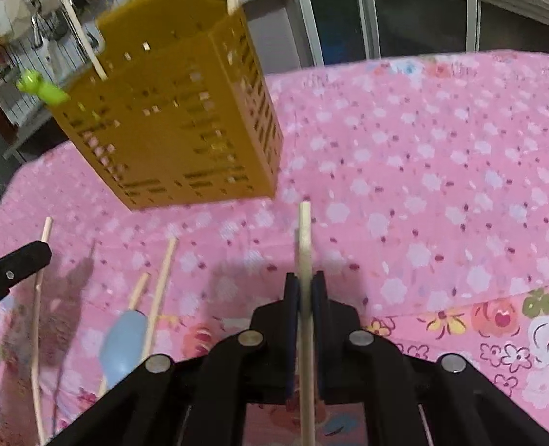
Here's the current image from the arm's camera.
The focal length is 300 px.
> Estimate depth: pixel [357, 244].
approximately 7.2 inches
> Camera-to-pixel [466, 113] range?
approximately 8.7 inches
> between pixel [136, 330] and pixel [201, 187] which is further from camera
pixel [201, 187]
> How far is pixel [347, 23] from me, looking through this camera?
approximately 40.7 inches
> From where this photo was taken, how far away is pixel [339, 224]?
approximately 7.6 inches
